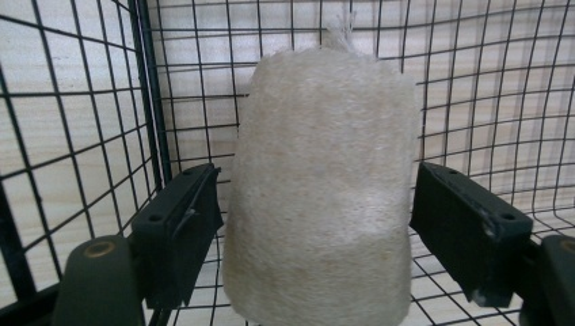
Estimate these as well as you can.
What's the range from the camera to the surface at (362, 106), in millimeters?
76 millimeters
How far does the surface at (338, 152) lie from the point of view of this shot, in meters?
0.075 meters
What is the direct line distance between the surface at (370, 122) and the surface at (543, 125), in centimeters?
13.6 centimeters
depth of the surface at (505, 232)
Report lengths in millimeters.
64 millimeters
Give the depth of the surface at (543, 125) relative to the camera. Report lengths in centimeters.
15.2 centimeters
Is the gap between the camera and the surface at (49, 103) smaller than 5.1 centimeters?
nope
